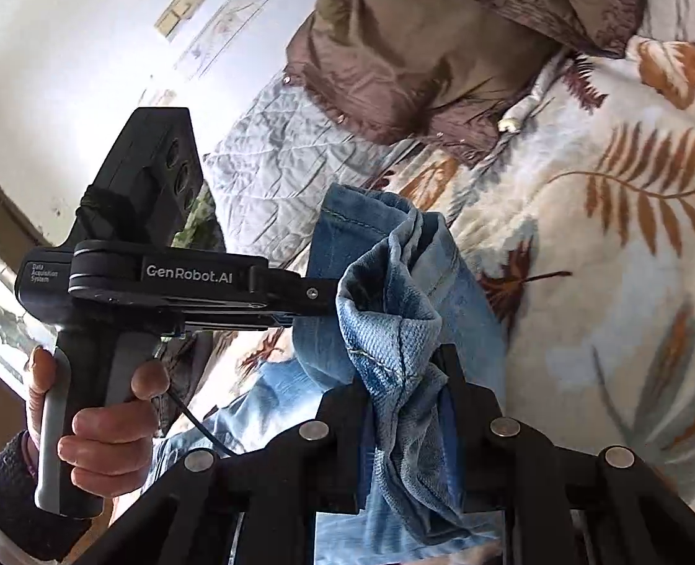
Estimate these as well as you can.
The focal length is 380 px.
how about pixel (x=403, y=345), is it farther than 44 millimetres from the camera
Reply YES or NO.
YES
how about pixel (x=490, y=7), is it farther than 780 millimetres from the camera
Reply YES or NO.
NO
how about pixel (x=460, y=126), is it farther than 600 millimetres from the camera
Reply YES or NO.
NO
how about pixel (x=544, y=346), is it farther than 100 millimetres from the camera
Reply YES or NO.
YES
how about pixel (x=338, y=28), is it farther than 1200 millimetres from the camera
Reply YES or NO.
NO
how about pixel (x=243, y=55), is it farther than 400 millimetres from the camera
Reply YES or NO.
YES
